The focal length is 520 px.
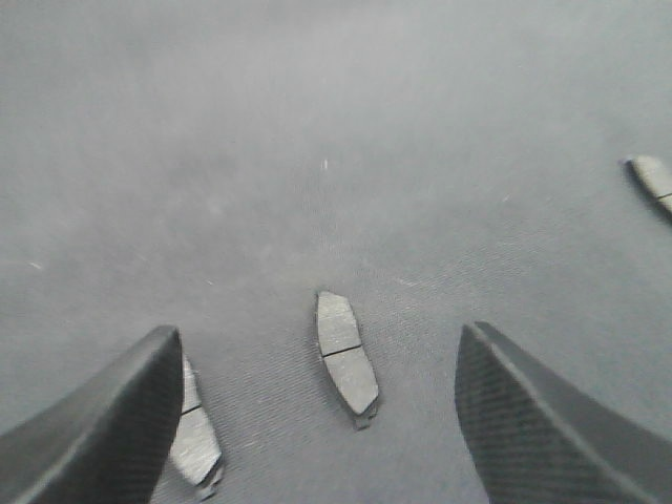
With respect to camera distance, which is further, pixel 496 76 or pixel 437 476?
pixel 496 76

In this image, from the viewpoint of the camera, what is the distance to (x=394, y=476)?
1.178 feet

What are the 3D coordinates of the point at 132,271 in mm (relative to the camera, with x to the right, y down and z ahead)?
(-163, 36, 444)

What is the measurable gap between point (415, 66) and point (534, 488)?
0.589 metres

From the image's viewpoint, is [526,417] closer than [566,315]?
Yes

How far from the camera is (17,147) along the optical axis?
20.50 inches

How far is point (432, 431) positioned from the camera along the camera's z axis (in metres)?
0.378

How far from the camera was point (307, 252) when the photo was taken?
461 millimetres

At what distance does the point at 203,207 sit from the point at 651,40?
60.3 centimetres

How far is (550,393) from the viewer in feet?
0.295

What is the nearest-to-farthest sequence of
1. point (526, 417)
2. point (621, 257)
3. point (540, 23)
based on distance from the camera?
point (526, 417)
point (621, 257)
point (540, 23)

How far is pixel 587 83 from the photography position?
61.0cm

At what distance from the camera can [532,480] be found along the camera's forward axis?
85mm

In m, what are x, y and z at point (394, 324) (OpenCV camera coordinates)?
(0.058, 0.078, 0.424)

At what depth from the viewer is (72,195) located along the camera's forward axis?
0.488m

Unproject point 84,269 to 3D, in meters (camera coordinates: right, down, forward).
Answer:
(-0.203, 0.034, 0.443)

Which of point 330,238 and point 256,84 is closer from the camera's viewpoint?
point 330,238

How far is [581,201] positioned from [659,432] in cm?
21.5

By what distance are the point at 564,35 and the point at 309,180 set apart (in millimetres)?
407

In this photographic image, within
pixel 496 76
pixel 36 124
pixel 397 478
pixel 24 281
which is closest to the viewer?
pixel 397 478

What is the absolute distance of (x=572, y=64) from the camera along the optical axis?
630mm

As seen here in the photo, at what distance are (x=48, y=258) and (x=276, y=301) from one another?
0.657ft

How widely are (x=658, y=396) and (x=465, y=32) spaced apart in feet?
1.532
